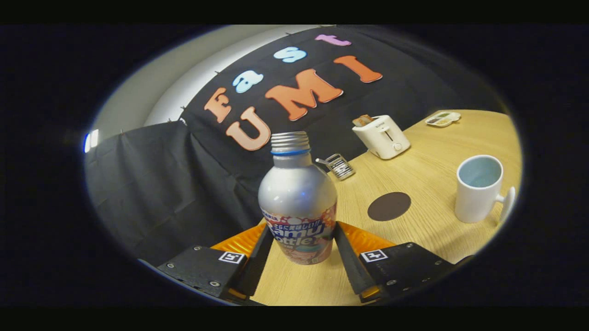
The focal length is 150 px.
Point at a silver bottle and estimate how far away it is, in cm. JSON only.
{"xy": [297, 197], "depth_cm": 10.3}
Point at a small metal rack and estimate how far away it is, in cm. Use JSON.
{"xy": [339, 166], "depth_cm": 61.2}
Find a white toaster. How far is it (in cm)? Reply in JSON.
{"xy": [382, 136], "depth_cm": 42.0}
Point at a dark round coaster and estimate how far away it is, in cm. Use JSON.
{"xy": [389, 206], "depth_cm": 29.1}
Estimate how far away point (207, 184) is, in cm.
106.7
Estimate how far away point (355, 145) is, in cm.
81.0
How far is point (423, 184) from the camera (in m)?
0.254
